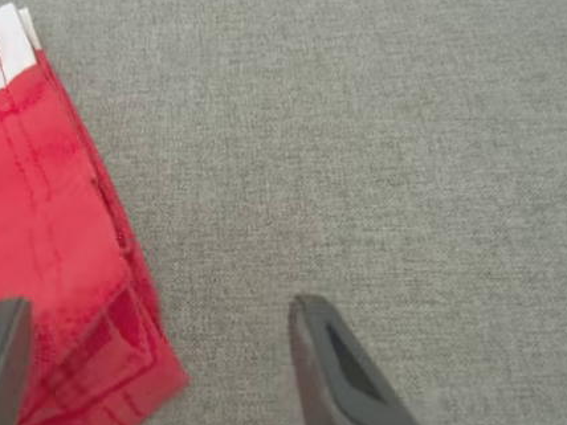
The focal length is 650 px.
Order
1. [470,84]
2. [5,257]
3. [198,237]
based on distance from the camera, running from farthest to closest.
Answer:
[470,84] > [198,237] > [5,257]

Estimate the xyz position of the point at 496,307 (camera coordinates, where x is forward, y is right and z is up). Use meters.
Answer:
(0.159, 0.049, -0.022)

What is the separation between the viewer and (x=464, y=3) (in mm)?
223

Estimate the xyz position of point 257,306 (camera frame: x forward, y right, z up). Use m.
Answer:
(0.155, -0.006, -0.022)

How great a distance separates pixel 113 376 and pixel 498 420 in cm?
8.3

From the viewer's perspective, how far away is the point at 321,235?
16.7cm

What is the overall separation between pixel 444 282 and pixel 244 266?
0.048 m

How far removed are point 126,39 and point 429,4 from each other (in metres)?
0.099

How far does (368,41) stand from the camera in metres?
0.210

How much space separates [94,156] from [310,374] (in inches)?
4.20

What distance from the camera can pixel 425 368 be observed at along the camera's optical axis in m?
0.150

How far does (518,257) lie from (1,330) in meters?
0.124

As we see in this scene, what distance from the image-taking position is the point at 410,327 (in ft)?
0.507

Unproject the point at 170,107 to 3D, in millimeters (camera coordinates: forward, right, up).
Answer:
(190, -33, 31)

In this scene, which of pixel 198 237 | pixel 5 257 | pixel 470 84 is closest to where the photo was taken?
pixel 5 257

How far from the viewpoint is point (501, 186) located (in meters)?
0.179

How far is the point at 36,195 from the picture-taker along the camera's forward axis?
0.487 feet

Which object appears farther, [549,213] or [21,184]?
[549,213]

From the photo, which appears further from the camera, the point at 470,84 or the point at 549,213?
the point at 470,84

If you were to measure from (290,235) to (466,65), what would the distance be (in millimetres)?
81

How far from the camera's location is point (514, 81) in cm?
20.1

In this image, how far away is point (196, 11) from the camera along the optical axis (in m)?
0.218

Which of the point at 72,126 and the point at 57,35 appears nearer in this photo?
the point at 72,126
